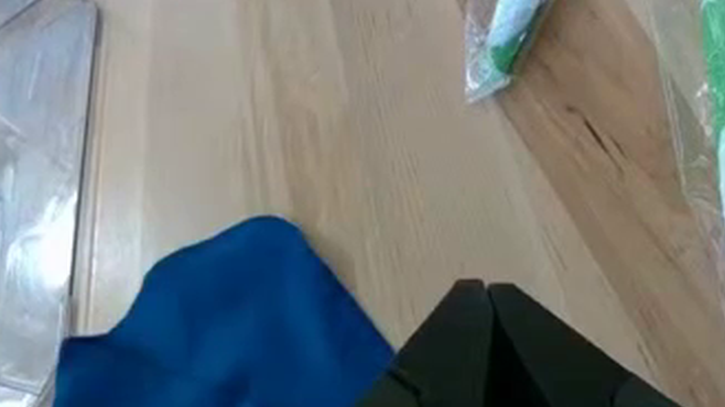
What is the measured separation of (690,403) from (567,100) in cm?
8.4

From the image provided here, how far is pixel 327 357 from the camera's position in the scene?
189 millimetres

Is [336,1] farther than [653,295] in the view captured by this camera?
Yes

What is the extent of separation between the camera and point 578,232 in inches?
6.52

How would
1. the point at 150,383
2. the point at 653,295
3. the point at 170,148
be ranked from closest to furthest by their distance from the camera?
the point at 653,295 → the point at 150,383 → the point at 170,148

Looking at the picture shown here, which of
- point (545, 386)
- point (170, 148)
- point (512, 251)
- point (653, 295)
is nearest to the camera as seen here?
point (545, 386)

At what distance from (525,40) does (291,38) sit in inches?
3.88

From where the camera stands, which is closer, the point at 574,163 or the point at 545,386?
the point at 545,386

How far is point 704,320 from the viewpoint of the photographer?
5.52 inches

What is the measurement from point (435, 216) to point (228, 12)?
0.16m

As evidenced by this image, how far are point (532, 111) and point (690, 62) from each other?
4.2cm

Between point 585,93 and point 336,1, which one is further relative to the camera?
point 336,1

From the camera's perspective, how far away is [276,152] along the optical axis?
0.793 ft

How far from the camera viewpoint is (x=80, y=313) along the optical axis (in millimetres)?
262

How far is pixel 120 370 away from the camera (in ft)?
0.75

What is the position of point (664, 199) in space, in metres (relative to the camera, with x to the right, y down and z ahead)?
(0.069, -0.001, 0.157)

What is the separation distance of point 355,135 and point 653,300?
10.8cm

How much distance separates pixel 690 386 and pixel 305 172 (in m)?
0.13

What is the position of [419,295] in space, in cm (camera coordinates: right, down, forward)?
(1.5, 2.4, 18.3)

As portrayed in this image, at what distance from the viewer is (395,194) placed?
0.667 feet

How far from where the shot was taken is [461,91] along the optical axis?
20.7 cm

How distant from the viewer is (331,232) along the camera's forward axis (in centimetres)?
21.1

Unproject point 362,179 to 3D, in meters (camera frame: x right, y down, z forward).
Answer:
(0.001, -0.007, 0.214)
